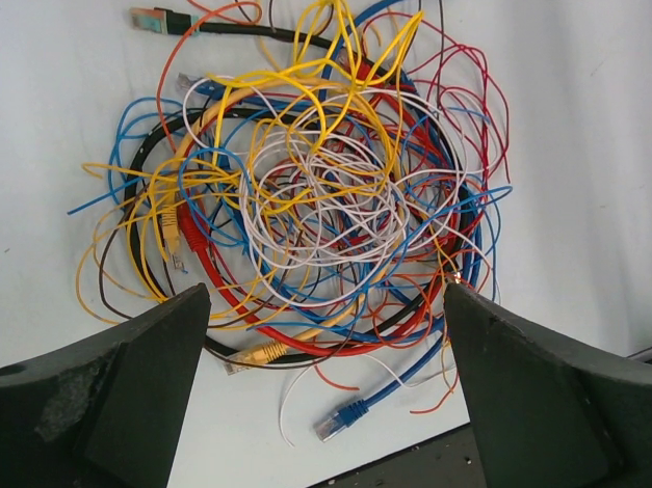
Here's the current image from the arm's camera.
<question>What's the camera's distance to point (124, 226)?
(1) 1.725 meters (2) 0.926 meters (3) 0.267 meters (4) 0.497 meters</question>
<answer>(3) 0.267 meters</answer>
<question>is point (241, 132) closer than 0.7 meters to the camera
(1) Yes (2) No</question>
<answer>(1) Yes</answer>
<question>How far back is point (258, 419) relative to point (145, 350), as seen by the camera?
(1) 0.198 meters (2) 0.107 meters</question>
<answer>(1) 0.198 meters</answer>
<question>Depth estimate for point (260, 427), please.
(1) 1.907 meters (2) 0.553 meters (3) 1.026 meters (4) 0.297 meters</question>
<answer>(4) 0.297 meters</answer>
